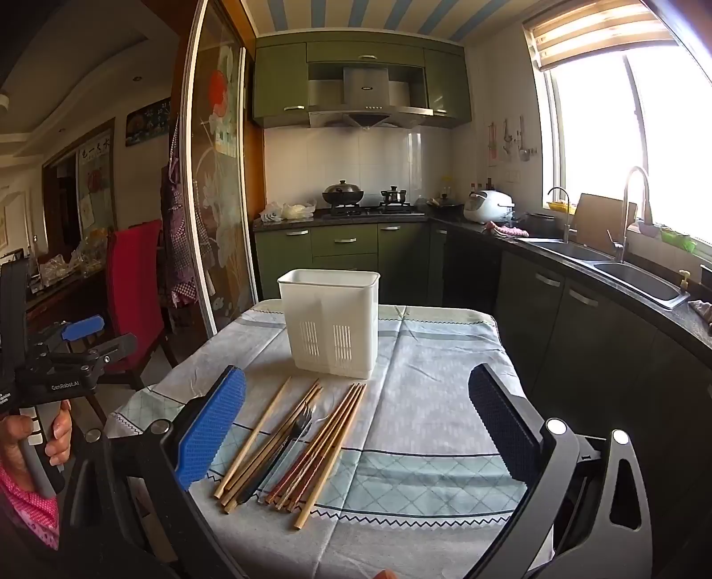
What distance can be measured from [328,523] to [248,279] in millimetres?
1716

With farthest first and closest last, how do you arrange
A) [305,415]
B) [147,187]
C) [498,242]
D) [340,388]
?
[147,187] > [498,242] > [340,388] > [305,415]

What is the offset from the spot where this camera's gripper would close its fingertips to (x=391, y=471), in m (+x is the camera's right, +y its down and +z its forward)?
(0.041, 0.158, 0.126)

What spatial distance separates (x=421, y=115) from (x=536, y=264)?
59.52 inches

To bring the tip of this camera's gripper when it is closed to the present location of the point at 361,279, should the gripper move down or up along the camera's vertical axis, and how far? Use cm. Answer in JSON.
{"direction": "up", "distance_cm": 5.8}

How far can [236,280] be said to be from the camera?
1.474 meters

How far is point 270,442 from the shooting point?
29.5 cm

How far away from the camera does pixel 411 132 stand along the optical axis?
2.132m

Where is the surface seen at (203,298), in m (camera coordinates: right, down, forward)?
(-0.610, 0.016, 0.994)

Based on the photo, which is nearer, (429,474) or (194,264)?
(429,474)

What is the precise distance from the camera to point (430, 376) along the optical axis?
41.0 cm

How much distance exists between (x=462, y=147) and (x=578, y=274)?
74.00 inches

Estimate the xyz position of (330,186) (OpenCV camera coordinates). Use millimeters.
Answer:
(-177, -826, 2001)

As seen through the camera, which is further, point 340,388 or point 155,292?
point 155,292

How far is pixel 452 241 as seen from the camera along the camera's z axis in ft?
5.146

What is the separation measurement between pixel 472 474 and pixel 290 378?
0.303 m

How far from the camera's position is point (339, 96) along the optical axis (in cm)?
193.3

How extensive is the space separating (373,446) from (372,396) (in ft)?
0.303

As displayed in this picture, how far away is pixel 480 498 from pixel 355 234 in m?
1.796

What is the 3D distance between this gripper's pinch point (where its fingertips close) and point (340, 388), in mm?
290

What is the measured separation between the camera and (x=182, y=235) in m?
1.126

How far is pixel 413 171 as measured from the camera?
7.398 feet

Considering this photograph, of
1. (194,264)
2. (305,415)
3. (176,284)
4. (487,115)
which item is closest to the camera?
(305,415)

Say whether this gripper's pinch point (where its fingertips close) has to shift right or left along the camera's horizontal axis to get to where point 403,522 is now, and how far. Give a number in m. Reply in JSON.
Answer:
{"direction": "right", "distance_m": 0.047}

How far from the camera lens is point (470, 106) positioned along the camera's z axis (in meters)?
1.730

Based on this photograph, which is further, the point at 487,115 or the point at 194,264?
the point at 487,115

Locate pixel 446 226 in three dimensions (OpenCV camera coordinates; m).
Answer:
(0.585, -0.432, 1.640)
